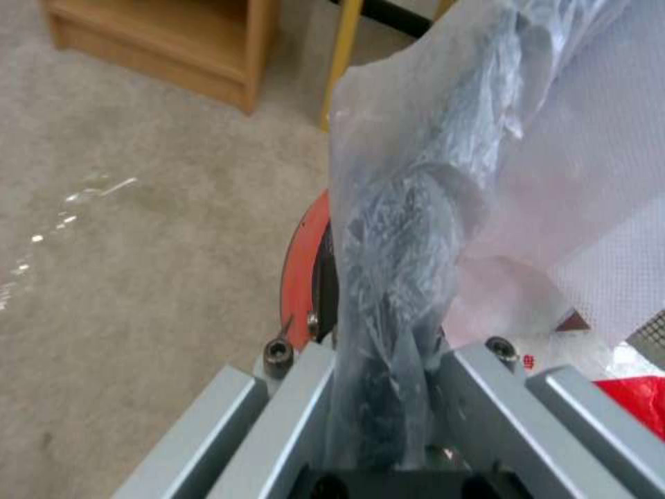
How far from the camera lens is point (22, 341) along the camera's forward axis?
42.4cm

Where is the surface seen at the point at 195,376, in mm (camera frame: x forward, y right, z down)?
(459, -183, 132)

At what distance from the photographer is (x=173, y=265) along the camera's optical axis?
52.3cm

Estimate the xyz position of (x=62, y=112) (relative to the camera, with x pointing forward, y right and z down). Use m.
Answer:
(0.598, -0.474, -0.178)

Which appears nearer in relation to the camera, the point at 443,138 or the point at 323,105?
the point at 443,138

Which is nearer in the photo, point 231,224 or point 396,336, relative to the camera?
point 396,336

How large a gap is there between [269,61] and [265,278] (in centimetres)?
45.7

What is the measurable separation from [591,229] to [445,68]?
0.097 meters

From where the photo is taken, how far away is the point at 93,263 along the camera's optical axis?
492 millimetres

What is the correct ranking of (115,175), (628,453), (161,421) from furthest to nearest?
(115,175)
(161,421)
(628,453)

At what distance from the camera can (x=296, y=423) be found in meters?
0.072

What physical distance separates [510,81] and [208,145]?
641mm

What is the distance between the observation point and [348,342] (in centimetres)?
8.8

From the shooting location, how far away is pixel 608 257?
0.145 metres

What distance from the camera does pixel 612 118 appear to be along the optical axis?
11.5 centimetres

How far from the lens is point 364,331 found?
3.41 inches

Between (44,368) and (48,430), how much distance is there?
0.198 feet

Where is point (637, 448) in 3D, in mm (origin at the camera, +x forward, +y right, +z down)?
(64, 59, 29)

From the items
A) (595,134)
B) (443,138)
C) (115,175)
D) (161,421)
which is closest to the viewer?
(443,138)

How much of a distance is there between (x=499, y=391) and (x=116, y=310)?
51.9 cm

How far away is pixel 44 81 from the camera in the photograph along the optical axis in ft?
2.033

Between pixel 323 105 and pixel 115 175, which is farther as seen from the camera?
pixel 323 105

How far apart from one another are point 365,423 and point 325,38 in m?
0.960
